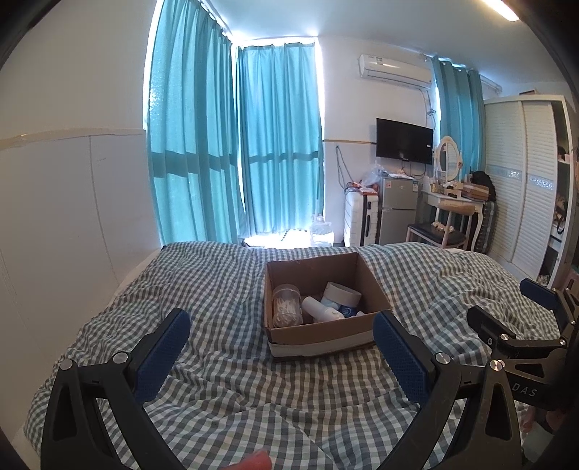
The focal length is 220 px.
(1) In this photo, does the point at <169, 292> lie less than 700 mm from the point the shot was taken from? Return a boolean.
Solution: True
(2) More than 200 mm between the camera and the checked bed cover located at <217, 362>? Return a boolean. Write none for anything that's not in the picture.
Solution: True
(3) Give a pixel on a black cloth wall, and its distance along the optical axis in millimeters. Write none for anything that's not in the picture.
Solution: none
